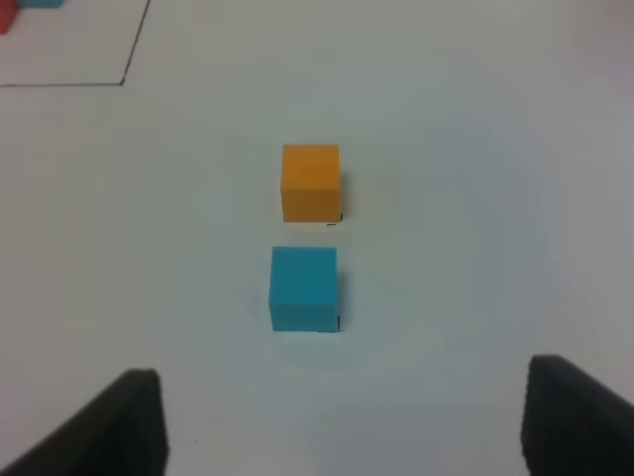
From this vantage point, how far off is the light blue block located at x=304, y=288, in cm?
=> 36.8 centimetres
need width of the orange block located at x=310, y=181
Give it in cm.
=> 4.1 centimetres
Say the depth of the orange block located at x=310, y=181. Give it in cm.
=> 41.4 centimetres
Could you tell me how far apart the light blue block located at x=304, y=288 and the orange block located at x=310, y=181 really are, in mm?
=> 83 millimetres
